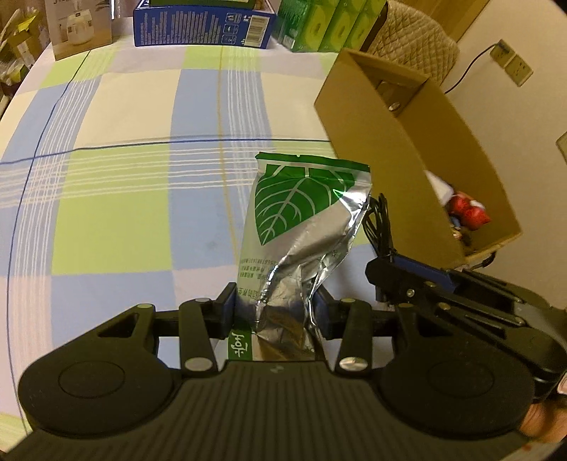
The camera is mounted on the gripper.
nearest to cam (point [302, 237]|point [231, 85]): Point [302, 237].
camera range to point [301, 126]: 40.1 cm.
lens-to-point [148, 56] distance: 38.0 cm.
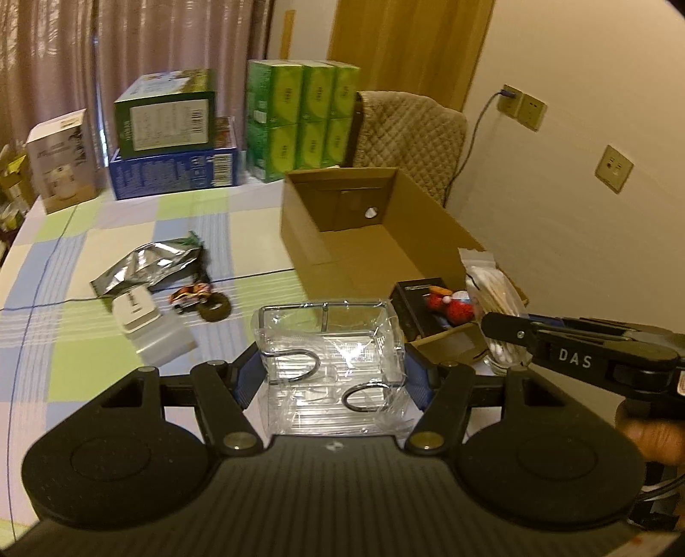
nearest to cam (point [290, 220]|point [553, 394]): Point [553, 394].
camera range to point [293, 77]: 55.2 cm.
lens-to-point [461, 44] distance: 74.4 cm.
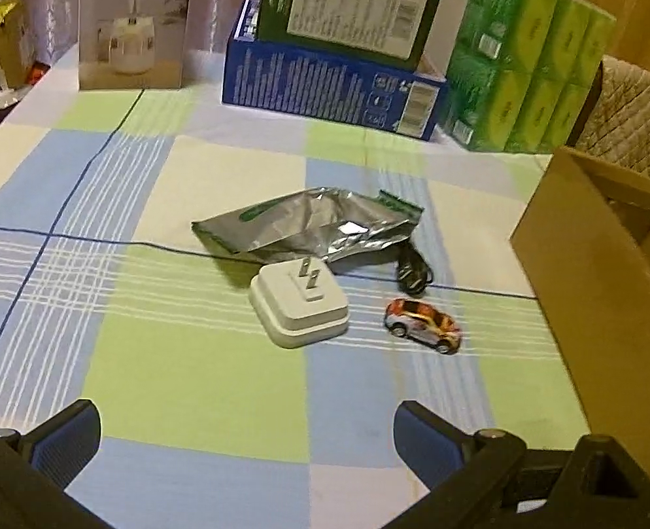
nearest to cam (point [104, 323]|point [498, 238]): Point [104, 323].
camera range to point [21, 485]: 6.5 cm.
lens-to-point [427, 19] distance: 52.3 cm.
